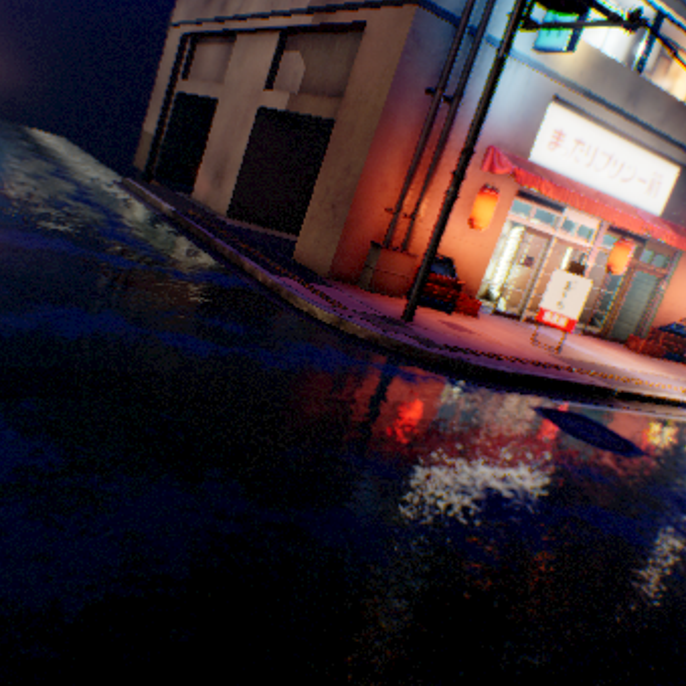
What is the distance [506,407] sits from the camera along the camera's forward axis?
917 centimetres

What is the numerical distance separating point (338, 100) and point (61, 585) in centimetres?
1338

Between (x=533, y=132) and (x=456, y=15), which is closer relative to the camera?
(x=456, y=15)

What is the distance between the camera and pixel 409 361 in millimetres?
9824

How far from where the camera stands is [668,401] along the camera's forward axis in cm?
1342

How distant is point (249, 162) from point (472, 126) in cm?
904

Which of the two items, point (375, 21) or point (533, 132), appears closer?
point (375, 21)

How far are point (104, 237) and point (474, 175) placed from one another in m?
8.22

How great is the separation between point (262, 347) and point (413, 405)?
197cm

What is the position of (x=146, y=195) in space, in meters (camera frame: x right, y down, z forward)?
(-5.63, -4.26, 17.88)

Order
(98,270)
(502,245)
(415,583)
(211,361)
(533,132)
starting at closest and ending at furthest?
1. (415,583)
2. (211,361)
3. (98,270)
4. (533,132)
5. (502,245)

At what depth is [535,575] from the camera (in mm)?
4863

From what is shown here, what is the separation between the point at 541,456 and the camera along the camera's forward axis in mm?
7598

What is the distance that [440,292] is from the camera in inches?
555

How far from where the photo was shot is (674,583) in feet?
18.3

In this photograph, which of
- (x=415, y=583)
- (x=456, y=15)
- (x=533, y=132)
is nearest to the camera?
(x=415, y=583)

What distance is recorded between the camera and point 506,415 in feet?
28.8

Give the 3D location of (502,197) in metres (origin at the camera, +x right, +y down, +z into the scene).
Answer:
(3.72, -3.50, 15.30)

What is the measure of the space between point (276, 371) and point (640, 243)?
15279 mm

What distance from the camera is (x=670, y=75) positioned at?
18.3m

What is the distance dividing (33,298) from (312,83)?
1148 centimetres

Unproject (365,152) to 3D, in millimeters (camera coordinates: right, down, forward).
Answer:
(420, -3925, 13006)

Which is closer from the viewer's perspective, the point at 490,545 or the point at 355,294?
the point at 490,545
